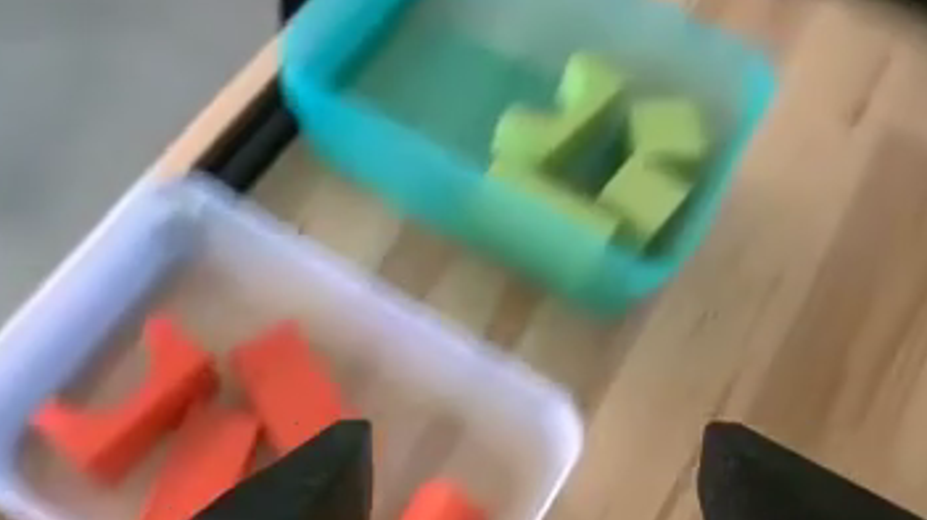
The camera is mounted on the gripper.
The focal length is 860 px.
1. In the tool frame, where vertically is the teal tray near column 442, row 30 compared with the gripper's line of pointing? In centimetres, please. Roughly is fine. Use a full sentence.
The up/down offset of the teal tray near column 442, row 30 from the tool axis, in the end effector's frame, is 4cm up.
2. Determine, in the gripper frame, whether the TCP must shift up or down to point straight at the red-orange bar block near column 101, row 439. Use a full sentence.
For pointing at the red-orange bar block near column 101, row 439, the required vertical shift in gripper coordinates is down.
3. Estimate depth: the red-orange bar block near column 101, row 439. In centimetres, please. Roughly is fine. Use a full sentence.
From the look of it, the red-orange bar block near column 101, row 439 is 31cm from the camera.
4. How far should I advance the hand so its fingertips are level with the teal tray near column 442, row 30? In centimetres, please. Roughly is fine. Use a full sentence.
Counting only the direction the gripper points, the teal tray near column 442, row 30 is ahead of the jaw tips by 36cm.
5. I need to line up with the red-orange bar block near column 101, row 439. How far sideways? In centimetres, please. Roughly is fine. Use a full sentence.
Centering the tool tip on the red-orange bar block near column 101, row 439 calls for a sideways translation of 15cm to the left.
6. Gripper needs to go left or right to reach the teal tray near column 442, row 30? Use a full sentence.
To reach the teal tray near column 442, row 30, the hand has to go left.
